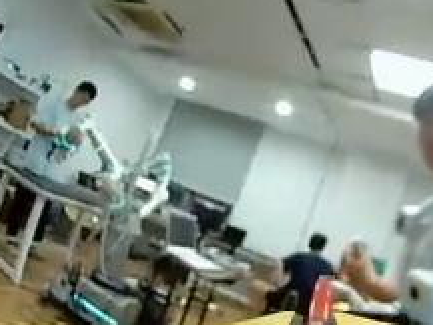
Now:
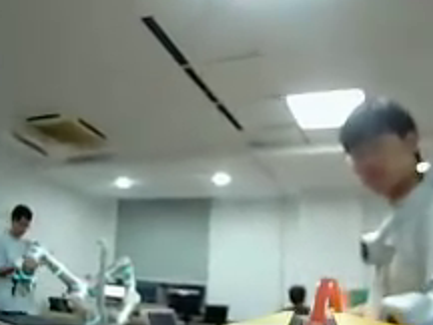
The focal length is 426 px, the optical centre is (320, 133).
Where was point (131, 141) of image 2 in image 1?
[208, 46]
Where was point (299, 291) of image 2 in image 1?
[320, 240]
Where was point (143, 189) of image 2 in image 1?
[204, 96]
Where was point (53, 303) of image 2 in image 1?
[82, 177]
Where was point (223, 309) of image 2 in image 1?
[242, 234]
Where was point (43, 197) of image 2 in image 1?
[106, 76]
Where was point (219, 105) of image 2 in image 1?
[304, 38]
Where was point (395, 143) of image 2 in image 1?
out of view
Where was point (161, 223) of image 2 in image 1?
[211, 133]
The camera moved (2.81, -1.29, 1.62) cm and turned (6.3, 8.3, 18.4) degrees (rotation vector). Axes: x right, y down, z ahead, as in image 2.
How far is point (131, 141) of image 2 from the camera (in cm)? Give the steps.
Match in image 1: (208, 46)
Lens distortion: too large to triangulate
Depth by eye ≈ 407.3 cm
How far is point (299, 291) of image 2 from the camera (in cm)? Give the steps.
Match in image 1: (320, 240)
Lens distortion: too large to triangulate
Depth by eye ≈ 376.8 cm
